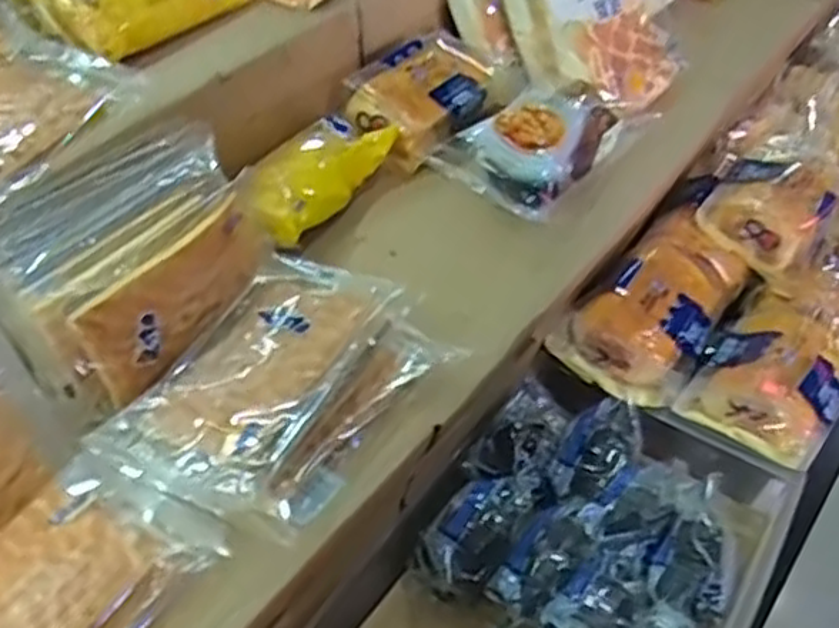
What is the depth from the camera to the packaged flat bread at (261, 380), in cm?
48.0
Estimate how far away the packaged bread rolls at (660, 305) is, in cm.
68.4
